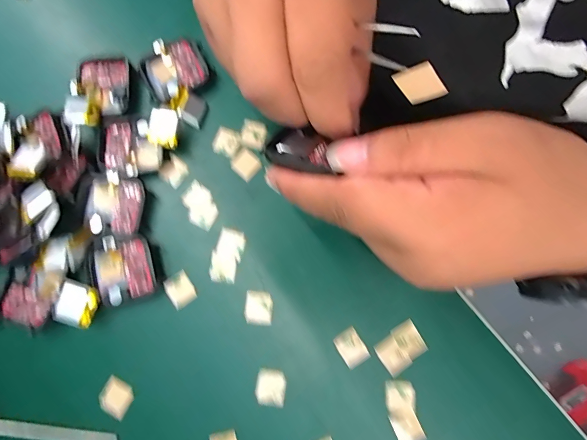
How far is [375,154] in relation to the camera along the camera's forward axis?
157 mm

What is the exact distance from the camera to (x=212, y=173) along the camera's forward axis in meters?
0.248

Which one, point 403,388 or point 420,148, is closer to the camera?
point 420,148

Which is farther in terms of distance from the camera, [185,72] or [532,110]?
[185,72]

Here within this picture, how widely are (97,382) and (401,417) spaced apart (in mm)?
187

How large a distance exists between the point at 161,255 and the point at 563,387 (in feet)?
3.071

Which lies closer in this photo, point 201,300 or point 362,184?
point 362,184

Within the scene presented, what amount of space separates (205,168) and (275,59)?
0.117 meters

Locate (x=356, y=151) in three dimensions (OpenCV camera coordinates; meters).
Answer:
(0.028, -0.030, 0.162)

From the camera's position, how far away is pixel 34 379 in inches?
9.06

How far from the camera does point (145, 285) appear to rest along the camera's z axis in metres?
0.227

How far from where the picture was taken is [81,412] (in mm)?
224

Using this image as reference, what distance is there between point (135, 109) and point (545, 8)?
0.796ft

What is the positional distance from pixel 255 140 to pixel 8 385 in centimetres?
21.7

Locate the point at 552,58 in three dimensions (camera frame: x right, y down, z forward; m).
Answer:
(0.135, -0.084, 0.193)

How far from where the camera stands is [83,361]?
23.6 centimetres

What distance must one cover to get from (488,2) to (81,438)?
0.342 metres

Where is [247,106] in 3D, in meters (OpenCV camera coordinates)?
(-0.032, -0.080, 0.259)

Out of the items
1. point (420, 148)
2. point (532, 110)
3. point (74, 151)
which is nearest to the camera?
point (420, 148)

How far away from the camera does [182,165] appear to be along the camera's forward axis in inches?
9.80

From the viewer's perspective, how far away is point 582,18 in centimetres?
17.2

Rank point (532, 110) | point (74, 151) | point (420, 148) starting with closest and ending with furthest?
point (420, 148)
point (532, 110)
point (74, 151)

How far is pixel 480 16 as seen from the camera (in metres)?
0.216
